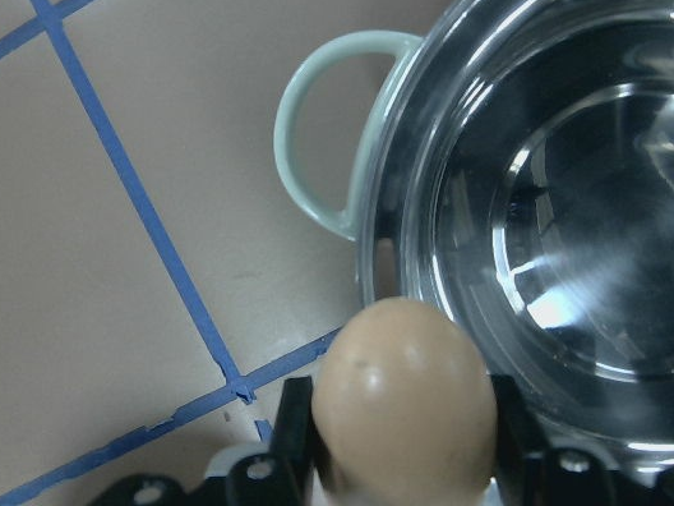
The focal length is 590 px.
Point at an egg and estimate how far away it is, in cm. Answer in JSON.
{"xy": [404, 400], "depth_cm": 12.0}
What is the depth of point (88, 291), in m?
0.341
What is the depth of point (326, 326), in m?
0.324
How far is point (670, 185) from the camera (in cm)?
26.2
